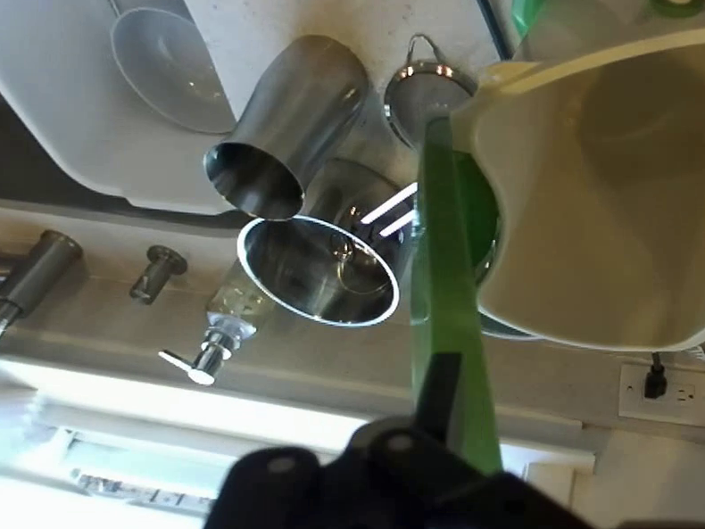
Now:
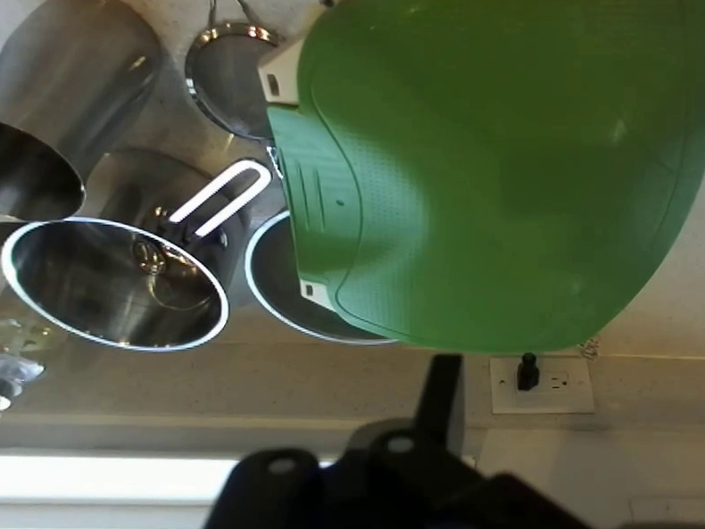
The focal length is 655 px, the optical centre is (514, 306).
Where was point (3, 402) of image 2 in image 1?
[226, 353]
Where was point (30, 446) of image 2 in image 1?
[241, 391]
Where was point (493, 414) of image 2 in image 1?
[618, 416]
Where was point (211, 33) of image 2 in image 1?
[408, 71]
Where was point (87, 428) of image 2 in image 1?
[282, 382]
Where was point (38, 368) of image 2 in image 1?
[252, 329]
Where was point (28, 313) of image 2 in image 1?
[248, 284]
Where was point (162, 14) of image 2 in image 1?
[372, 55]
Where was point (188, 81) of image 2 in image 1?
[386, 107]
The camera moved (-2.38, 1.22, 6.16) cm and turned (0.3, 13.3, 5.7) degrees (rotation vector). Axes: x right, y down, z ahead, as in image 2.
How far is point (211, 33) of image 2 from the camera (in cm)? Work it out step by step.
Same point in image 1: (408, 71)
Lens distortion: small
Corrected for the turn = (408, 71) rotated by (-0.3, -13.3, -5.7) degrees = (218, 78)
Shift in y = 78 − 33 = 45 px
Pixels from centre = 78 − 306 = -228 px
Depth = (focal length × move down − pixels from centre × move ahead) / shift = (655 × 1.22 − (-228) × 6.16) / 45 = (799.1 − (-1404.48)) / 45 = 2203.58 / 45 = 49.0 cm
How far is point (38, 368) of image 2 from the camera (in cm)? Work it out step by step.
Same point in image 1: (252, 329)
Lens distortion: small
Corrected for the turn = (252, 329) rotated by (-0.3, -13.3, -5.7) degrees = (58, 373)
Shift in x = 58 − 38 = 20 px
Pixels from centre = 58 − 514 = -456 px
Depth = (focal length × move right − pixels from centre × move ahead) / shift = (655 × (-2.38) − (-456) × 6.16) / 20 = (-1558.9 − (-2808.96)) / 20 = 1250.06 / 20 = 62.5 cm
